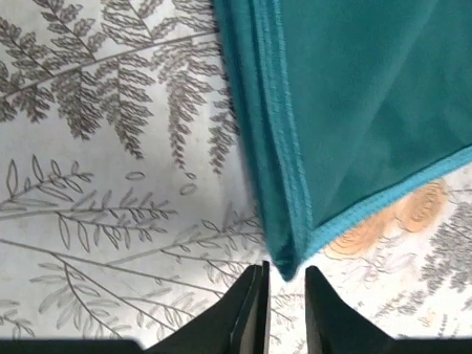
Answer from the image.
Operator: The soft teal-green fabric napkin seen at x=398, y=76 sits on which side of the fingers, left or right?
Robot: Right.
Operator: Approach-axis distance from fingertips to the soft teal-green fabric napkin, please.
Robot: 6.1 cm.
